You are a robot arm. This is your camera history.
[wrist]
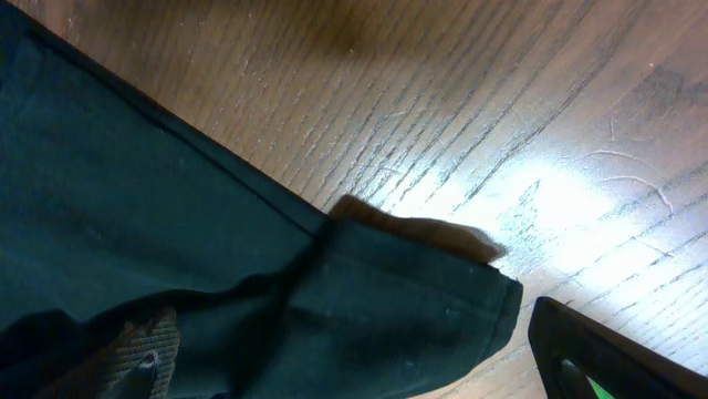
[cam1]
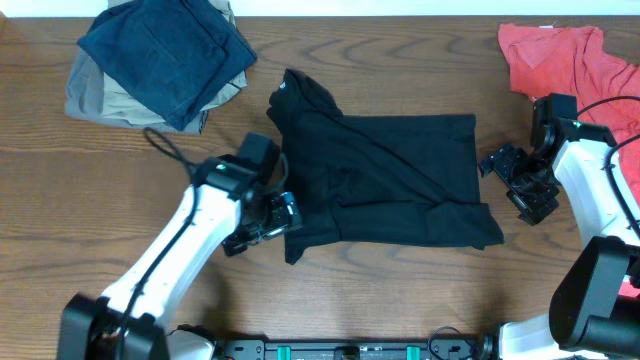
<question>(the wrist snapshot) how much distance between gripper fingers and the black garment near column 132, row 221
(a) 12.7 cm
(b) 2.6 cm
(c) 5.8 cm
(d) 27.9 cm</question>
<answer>a</answer>
